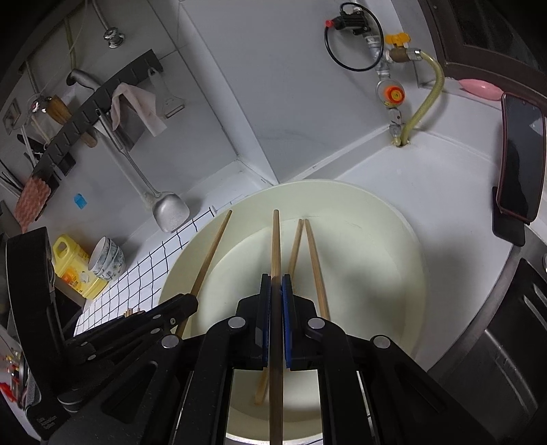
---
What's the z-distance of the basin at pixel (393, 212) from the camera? 0.174 metres
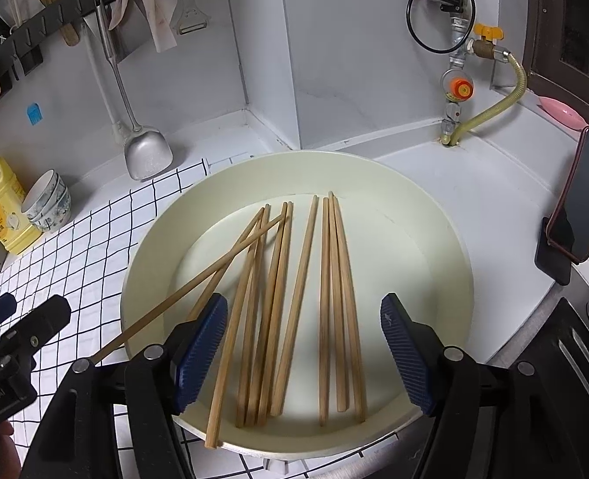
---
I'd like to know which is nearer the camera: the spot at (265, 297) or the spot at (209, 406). the spot at (209, 406)
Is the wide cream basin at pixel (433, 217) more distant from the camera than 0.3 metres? no
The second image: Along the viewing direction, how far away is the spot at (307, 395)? 0.179 metres
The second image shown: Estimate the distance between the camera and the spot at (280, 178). 0.311 metres
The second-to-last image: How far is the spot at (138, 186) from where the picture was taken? 0.467 metres
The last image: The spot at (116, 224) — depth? 0.373 metres
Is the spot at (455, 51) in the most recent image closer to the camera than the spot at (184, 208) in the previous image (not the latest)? yes
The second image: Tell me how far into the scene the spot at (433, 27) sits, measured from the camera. 0.273 metres
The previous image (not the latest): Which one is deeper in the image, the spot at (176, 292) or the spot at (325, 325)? the spot at (176, 292)
